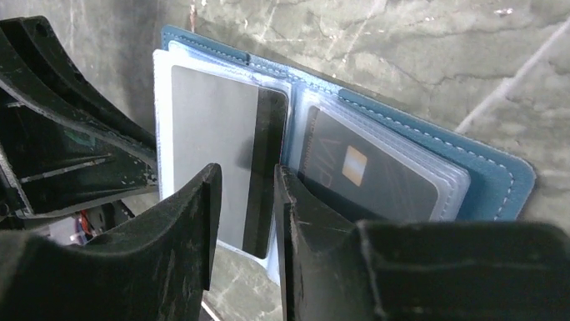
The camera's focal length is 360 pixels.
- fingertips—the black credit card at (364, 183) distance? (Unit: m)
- about 0.050 m
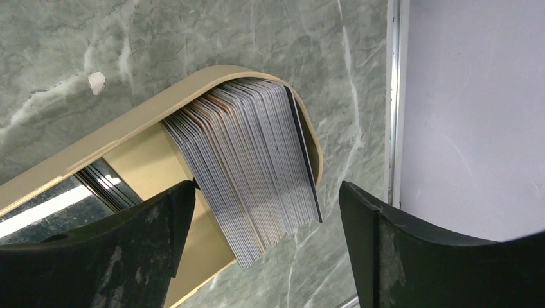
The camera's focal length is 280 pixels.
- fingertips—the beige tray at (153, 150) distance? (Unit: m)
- about 0.072 m
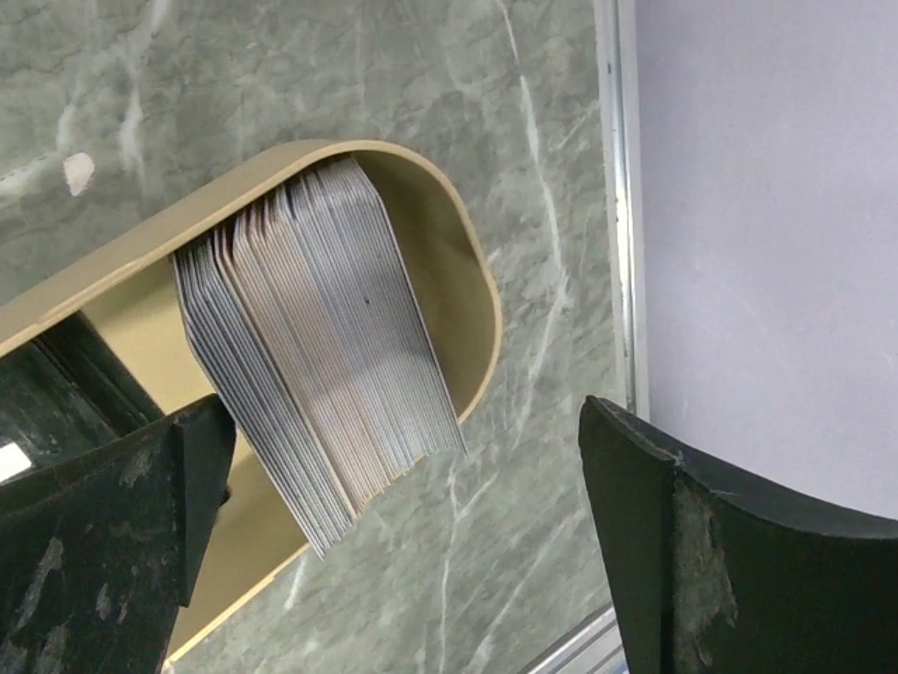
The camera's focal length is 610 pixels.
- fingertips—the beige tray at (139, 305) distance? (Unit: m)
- about 0.090 m
